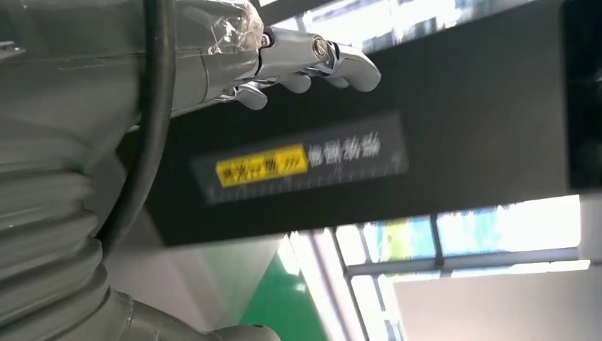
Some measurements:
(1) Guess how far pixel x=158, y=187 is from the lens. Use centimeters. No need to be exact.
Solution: Depth: 31 cm.
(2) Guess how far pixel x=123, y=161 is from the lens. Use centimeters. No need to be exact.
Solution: Depth: 31 cm.
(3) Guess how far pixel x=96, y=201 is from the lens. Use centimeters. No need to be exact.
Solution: Depth: 28 cm.
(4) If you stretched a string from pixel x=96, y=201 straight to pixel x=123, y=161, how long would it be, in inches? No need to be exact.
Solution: Roughly 2 in.
